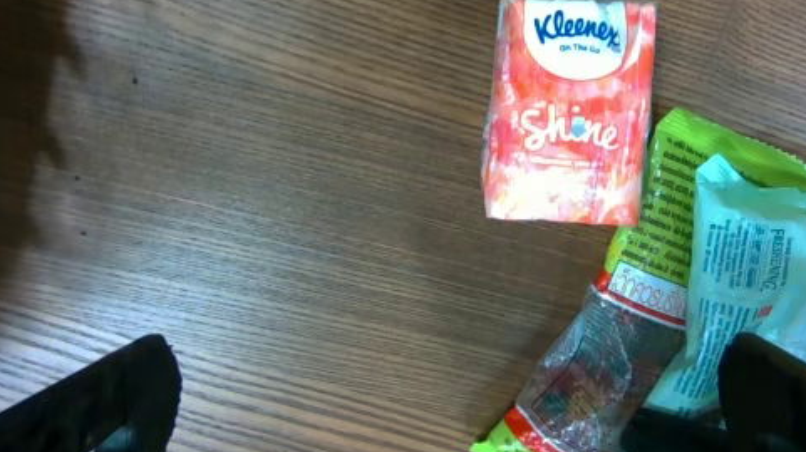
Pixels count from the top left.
jaw tip to the green snack bag at (664, 196) distance	6 inches
fingertip plane to the orange Kleenex pack at (573, 107)	4 inches
fingertip-to-pale teal packet at (795, 280) lateral offset	right: 5 inches
the orange Kleenex pack at (573, 107) left-right relation to gripper	right
Aim at the orange Kleenex pack at (573, 107) image vertical direction	up
